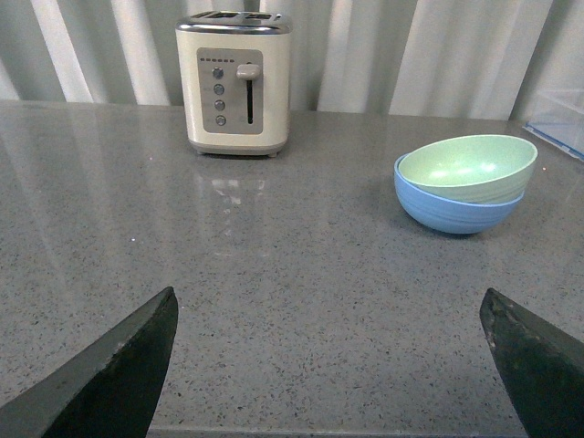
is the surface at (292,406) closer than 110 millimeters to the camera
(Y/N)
N
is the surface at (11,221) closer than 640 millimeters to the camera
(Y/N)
Y
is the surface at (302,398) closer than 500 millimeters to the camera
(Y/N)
Y
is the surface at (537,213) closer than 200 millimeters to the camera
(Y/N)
N
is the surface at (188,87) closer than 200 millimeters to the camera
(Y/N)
N
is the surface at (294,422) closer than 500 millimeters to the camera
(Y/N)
Y
